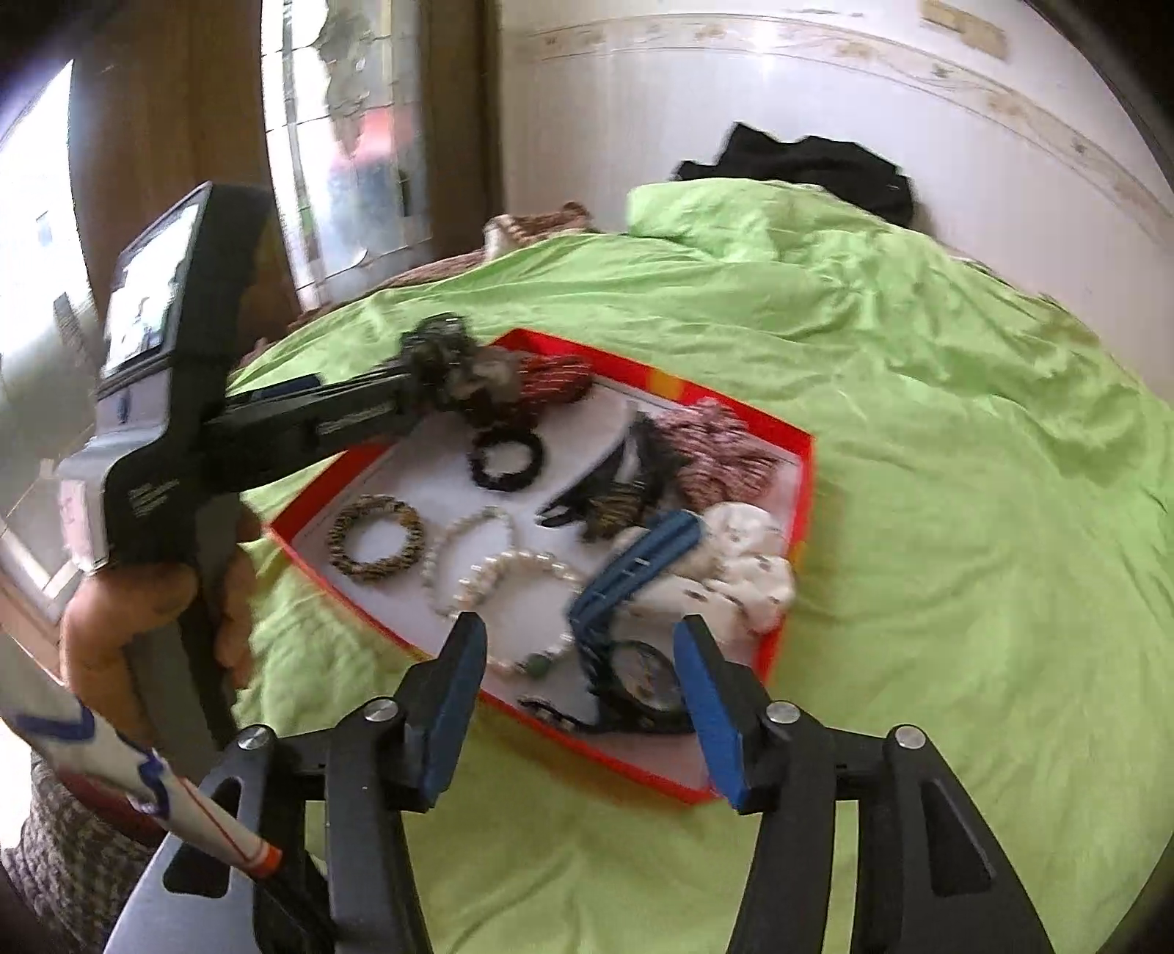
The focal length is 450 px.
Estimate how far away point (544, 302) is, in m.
0.500
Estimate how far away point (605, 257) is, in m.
0.543
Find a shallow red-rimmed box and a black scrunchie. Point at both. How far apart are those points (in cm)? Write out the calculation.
Shallow red-rimmed box: pixel (776, 432), depth ≈ 31.6 cm
Black scrunchie: pixel (499, 435), depth ≈ 29.9 cm
Offset in the image plane ≈ 20.4 cm
Depth offset = 31.6 − 29.9 = 1.7 cm
Straight-line distance = √(offset in the image plane² + depth offset²) = √(20.4² + 1.7²) = 20.5 cm
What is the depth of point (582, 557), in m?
0.243
